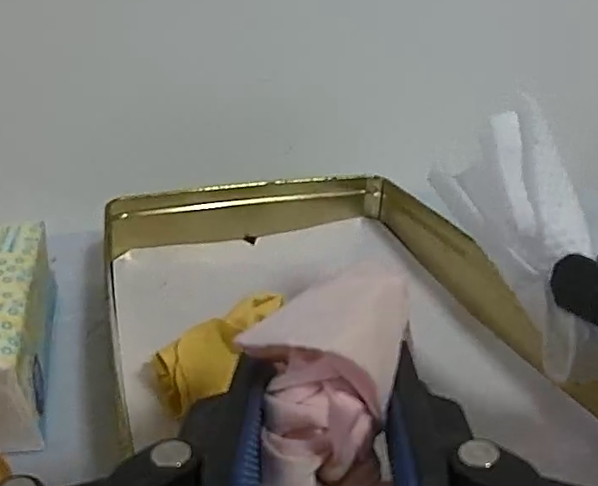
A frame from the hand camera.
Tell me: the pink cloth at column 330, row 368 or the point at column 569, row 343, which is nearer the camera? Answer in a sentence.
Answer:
It looks like the pink cloth at column 330, row 368 is nearer.
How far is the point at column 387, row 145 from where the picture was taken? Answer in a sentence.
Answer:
The depth is 440 millimetres.
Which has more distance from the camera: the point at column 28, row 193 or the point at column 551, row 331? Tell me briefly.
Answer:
The point at column 28, row 193, by depth.
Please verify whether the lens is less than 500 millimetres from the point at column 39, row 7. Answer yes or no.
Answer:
Yes
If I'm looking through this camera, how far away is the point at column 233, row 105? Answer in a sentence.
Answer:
The depth is 372 millimetres.
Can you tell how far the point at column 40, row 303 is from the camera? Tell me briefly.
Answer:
Depth: 239 millimetres.
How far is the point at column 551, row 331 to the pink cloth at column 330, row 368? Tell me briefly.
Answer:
103 millimetres
